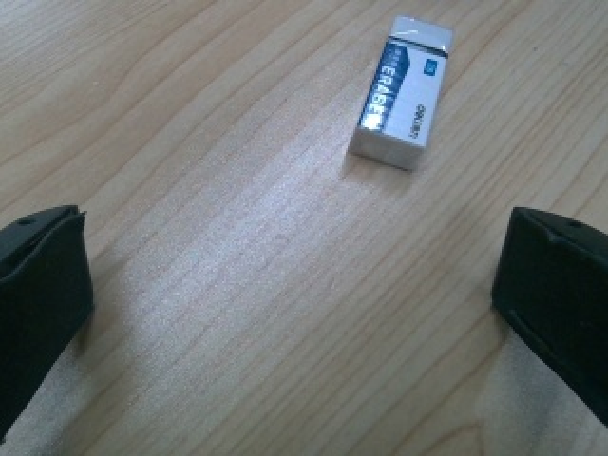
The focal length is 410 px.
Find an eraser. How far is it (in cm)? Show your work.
Position in the image: (403, 90)
Opposite edges: (372, 82), (436, 103)
Size in pixels = sqrt((436 - 372)^2 + (103 - 82)^2) = 67 px
Actual size: about 1.7 cm
Distance from the camera = focal length * actual size / size in pixels = 410 * 1.7 / 67 = 10.4 cm
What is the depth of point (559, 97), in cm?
12.0
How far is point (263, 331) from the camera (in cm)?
9.3
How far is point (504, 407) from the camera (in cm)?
8.8
